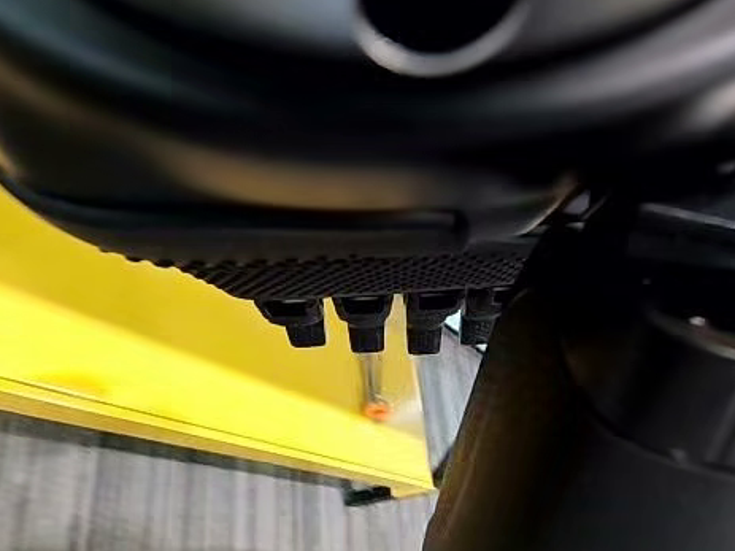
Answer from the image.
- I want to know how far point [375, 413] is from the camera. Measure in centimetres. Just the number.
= 78.4
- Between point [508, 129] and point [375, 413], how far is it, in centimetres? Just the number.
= 77.0
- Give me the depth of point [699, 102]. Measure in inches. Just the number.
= 2.0
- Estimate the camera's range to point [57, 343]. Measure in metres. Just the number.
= 0.422
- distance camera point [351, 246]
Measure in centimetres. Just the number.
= 7.1
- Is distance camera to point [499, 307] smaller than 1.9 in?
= No
